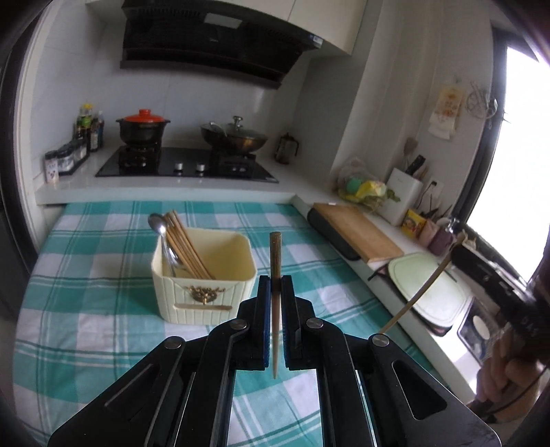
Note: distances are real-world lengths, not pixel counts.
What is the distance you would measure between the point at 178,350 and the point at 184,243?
31.6cm

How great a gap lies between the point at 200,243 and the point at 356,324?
1.265 feet

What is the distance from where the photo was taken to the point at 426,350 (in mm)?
352

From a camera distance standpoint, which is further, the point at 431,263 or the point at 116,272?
the point at 431,263

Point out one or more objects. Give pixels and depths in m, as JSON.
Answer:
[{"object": "wok", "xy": [235, 138], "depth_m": 0.790}, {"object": "metal spoon", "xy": [161, 234], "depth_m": 0.331}, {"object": "red-lidded pot", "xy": [142, 129], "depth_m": 0.652}]

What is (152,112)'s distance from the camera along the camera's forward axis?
87.8 centimetres

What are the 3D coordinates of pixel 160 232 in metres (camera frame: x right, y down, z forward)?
(-0.196, 0.009, 0.331)

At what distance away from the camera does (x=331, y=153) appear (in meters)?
0.964

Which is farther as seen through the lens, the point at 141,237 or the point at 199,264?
the point at 141,237

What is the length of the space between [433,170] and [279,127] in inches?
36.97

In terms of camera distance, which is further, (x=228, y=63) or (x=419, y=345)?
(x=228, y=63)

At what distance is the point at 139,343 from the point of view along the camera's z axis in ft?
0.864

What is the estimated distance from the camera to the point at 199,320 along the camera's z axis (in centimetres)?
33.0

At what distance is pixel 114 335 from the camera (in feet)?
0.829

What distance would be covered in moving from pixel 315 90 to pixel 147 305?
4.145 ft

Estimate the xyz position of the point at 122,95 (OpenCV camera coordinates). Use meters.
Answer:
(-0.788, -0.690, 0.734)

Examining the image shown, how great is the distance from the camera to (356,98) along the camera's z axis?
2.616ft

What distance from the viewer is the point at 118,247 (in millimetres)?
418
